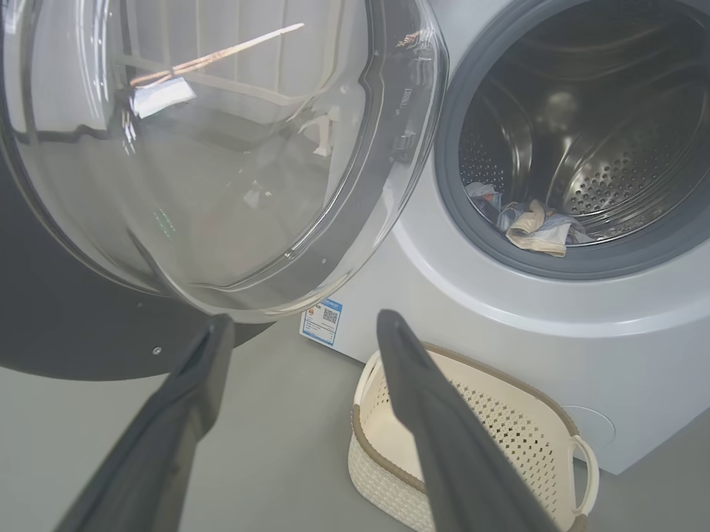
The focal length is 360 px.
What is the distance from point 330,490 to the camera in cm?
49.8

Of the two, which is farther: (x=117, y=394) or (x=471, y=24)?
(x=117, y=394)

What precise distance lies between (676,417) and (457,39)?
1.847 feet

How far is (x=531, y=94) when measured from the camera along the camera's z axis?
665 millimetres

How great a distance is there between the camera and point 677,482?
61.9 centimetres

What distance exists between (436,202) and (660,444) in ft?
1.55

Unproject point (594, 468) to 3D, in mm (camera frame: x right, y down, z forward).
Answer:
(290, 247, 463)

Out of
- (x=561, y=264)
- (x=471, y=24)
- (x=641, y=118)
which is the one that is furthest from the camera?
(x=641, y=118)

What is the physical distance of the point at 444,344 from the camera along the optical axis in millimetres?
585

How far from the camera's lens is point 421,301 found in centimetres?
55.7

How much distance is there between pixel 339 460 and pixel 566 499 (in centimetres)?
29.3

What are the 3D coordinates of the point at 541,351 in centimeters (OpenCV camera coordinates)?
(26.0, 12.0, 53.3)

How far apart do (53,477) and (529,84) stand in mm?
945

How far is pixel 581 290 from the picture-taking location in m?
0.49

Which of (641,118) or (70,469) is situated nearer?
(70,469)

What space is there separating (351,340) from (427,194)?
0.30 meters

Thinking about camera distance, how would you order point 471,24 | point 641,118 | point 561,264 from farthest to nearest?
point 641,118, point 561,264, point 471,24

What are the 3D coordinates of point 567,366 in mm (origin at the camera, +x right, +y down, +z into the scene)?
(294, 139, 531)

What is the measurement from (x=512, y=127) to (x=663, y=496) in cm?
66.5

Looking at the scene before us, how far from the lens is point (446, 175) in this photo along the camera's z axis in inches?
18.42

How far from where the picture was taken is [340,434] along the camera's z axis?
1.882ft

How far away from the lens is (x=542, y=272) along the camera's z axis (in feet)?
1.63

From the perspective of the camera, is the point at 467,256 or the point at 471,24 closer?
the point at 471,24
